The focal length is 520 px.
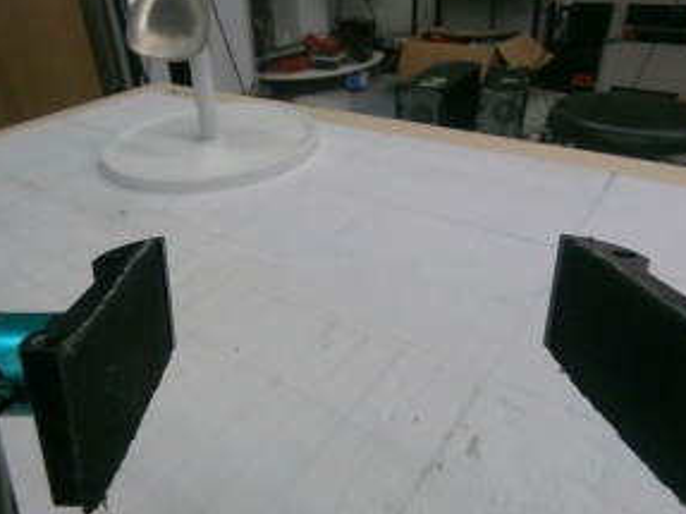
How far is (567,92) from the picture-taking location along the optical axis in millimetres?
2756

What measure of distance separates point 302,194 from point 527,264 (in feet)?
0.573

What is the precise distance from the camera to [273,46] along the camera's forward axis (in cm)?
315.1

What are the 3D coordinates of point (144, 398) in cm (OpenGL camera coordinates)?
(-3.3, -2.3, -8.5)

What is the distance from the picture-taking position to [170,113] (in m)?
0.608

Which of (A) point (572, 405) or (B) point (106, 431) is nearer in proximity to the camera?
(B) point (106, 431)

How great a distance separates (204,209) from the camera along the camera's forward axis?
1.281 feet

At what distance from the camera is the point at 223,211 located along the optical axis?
0.387 metres

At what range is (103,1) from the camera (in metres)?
1.959

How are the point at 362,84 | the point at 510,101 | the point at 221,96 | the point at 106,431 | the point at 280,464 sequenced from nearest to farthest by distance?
the point at 106,431, the point at 280,464, the point at 221,96, the point at 510,101, the point at 362,84

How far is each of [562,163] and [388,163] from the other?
5.53 inches

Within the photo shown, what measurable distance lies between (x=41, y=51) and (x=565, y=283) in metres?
2.080

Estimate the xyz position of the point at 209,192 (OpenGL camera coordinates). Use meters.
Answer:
(-0.109, 0.052, -0.415)

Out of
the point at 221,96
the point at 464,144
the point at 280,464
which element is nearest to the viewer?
the point at 280,464

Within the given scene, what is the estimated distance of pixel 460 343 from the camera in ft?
0.848

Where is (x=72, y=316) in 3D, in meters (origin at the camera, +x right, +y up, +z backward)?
(-0.038, -0.008, -0.070)

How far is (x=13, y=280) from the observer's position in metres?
0.316

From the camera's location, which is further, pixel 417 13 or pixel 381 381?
pixel 417 13

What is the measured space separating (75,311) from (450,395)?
0.617 feet

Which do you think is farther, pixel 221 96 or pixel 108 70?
pixel 108 70

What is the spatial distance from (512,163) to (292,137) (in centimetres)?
19.5

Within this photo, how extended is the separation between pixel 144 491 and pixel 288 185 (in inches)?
10.70

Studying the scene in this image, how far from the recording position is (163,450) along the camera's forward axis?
0.686 ft
